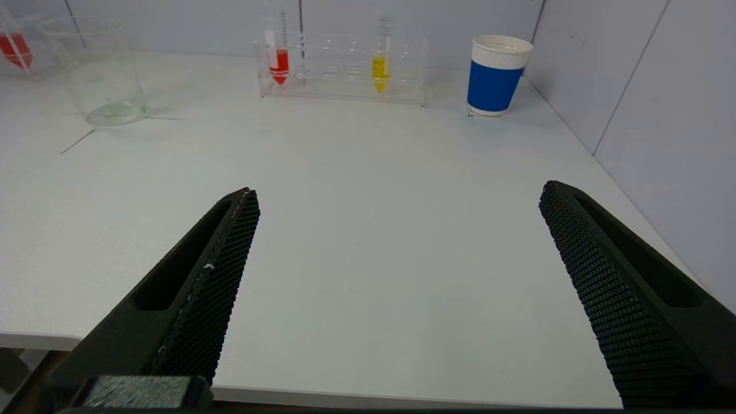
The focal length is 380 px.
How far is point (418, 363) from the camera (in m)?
0.224
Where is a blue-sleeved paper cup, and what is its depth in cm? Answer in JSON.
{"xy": [502, 52], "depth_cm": 45.6}
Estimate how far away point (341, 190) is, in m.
0.359
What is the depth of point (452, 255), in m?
0.298
